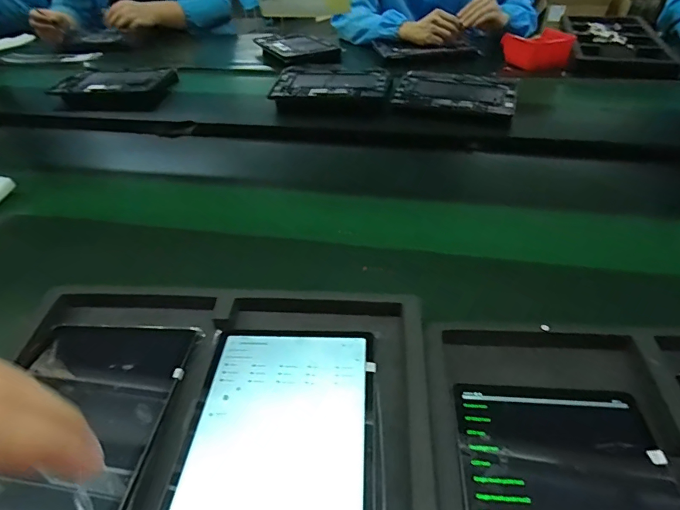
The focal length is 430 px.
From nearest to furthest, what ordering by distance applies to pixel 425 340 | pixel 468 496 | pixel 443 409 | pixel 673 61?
pixel 468 496, pixel 443 409, pixel 425 340, pixel 673 61

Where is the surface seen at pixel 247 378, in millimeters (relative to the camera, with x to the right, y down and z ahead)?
(-91, 122, 420)

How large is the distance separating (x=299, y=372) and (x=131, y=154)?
2.220 feet

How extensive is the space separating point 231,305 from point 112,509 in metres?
0.211

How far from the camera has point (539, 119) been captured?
1100 millimetres

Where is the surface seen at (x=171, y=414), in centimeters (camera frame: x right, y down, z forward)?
(-15.8, 15.0, 40.0)

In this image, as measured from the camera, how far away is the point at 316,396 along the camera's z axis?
15.98 inches

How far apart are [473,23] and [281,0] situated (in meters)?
0.827

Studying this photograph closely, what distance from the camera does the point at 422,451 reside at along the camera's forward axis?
0.356 m

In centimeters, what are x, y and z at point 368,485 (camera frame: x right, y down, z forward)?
(2.2, 18.3, 33.7)

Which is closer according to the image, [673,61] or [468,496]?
[468,496]

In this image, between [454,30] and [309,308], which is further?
[454,30]

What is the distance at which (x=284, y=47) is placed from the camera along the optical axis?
1.175 meters

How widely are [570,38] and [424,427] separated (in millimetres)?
999

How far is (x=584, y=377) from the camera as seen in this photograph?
417mm

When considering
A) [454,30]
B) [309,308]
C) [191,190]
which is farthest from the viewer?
[454,30]

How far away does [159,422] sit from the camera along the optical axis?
1.283 feet

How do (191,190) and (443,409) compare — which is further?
(191,190)

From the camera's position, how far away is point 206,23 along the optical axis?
142.2cm

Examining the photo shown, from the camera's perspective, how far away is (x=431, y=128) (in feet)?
3.101

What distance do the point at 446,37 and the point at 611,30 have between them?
48.2cm

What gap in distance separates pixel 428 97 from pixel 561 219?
1.529ft

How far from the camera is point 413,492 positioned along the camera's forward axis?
0.335 meters
